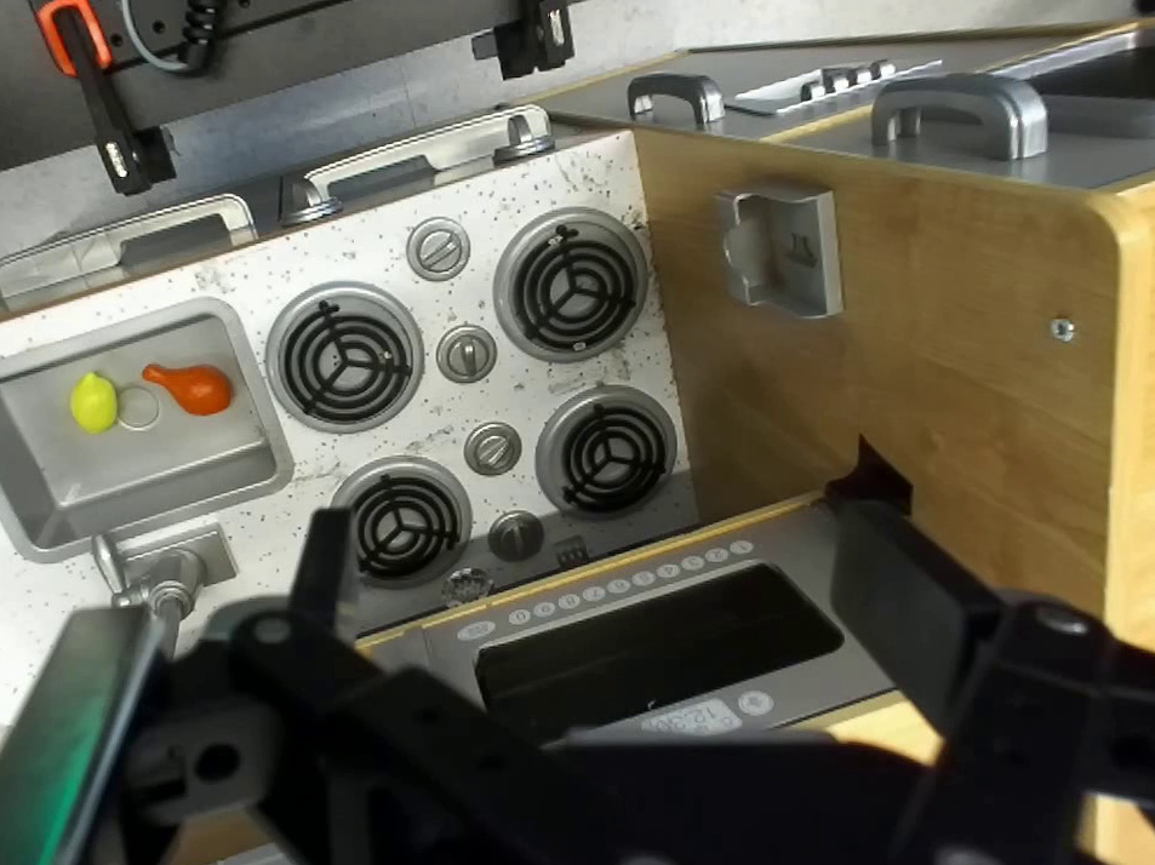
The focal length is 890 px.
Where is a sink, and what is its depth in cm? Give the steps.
Pixel: (149, 458)
Endpoints: (85, 333), (148, 530)
Size in the image = sqrt((148 - 85)^2 + (530 - 333)^2) = 207 px
Actual size: about 18.2 cm
Depth = focal length * actual size / size in the image = 890 * 18.2 / 207 = 78.3 cm
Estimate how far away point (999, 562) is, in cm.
43.5
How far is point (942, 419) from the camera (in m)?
0.446
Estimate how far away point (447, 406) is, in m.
0.806
